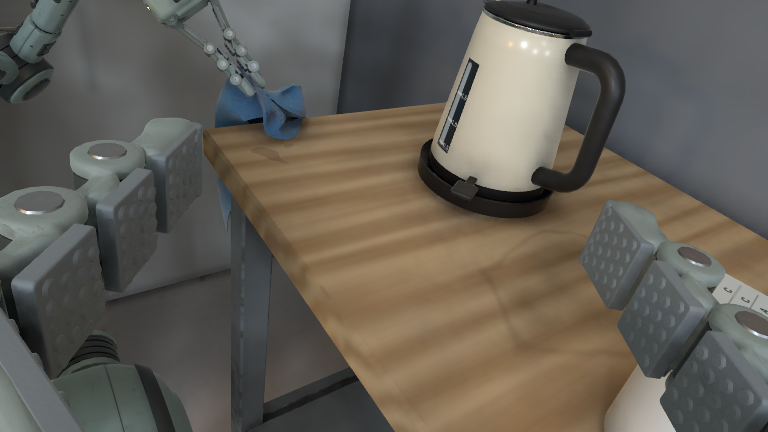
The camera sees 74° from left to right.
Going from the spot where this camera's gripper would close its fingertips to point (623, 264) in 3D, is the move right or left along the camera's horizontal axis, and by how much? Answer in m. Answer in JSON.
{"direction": "right", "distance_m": 0.058}

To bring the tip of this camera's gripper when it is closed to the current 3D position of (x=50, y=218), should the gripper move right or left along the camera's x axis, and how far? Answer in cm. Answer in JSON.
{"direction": "left", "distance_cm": 6.5}

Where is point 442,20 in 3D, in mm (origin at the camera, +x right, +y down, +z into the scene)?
(131, -437, 1135)

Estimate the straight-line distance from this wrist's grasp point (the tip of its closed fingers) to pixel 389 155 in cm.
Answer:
55.1

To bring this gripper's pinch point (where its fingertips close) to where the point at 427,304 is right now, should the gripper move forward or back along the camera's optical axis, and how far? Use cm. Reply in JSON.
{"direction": "forward", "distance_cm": 31.9}

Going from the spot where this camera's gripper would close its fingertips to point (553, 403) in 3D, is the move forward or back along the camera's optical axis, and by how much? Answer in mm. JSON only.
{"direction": "forward", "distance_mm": 252}

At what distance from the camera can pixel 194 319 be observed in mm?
1519

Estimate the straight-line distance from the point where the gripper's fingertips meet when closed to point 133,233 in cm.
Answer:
7.3

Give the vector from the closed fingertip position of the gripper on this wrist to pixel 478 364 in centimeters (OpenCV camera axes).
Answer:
(7.3, 12.9, 27.1)

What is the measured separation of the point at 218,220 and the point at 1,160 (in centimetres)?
57.2

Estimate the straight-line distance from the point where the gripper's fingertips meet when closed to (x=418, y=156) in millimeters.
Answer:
564

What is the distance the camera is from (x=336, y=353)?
59.31 inches

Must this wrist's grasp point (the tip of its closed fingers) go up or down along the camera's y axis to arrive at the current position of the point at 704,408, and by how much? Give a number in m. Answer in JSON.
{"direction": "down", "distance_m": 0.044}

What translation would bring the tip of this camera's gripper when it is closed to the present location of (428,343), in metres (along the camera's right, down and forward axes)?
(0.032, 0.114, 0.281)

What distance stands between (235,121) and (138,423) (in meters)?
0.40

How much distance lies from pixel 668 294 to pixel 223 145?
599mm

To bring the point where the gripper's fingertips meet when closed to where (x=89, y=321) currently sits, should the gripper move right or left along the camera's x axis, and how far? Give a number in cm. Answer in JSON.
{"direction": "left", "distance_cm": 6.2}

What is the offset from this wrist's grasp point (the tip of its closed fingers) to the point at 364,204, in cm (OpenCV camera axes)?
(-2.8, -0.7, 43.7)

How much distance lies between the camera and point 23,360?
66mm

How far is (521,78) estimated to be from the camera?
0.54 metres
